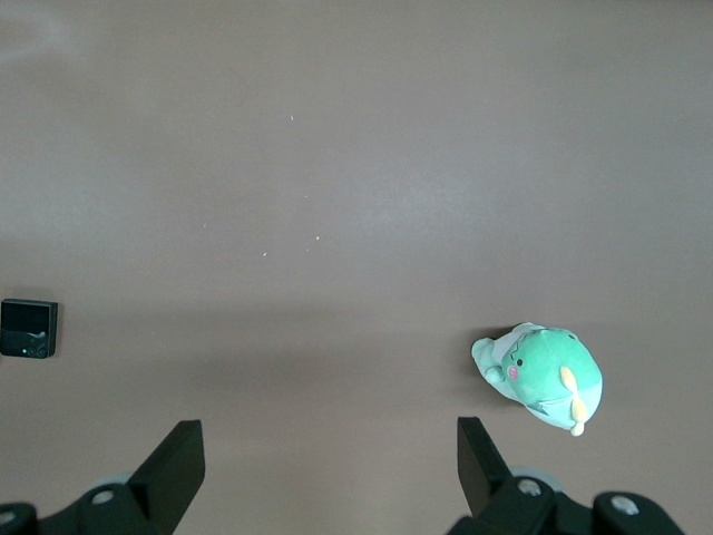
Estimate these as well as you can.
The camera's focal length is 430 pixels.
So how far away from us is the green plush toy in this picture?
47.5 centimeters.
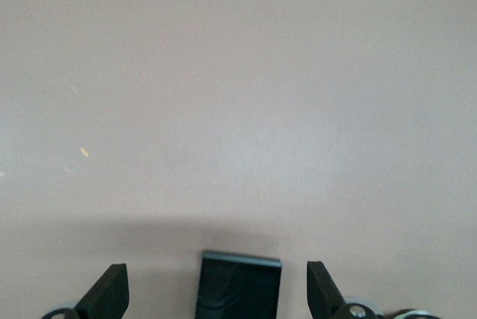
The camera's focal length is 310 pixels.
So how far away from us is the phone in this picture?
27.0 centimeters.
